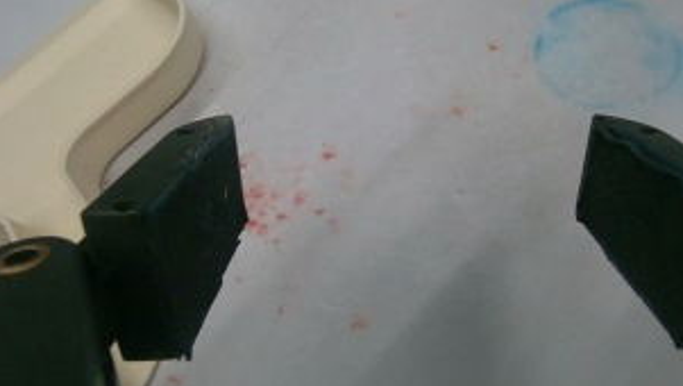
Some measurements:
[INFO] which nearer the dustpan @ column 28, row 135 or the spot at column 597, row 298: the spot at column 597, row 298
[INFO] the spot at column 541, row 173 distance from viewpoint: 141 mm
[INFO] lens-to-spot at column 246, row 85 distance: 195 mm
[INFO] measured depth of the spot at column 321, row 341: 140 mm
[INFO] the spot at column 125, row 44 camera distance: 230 mm
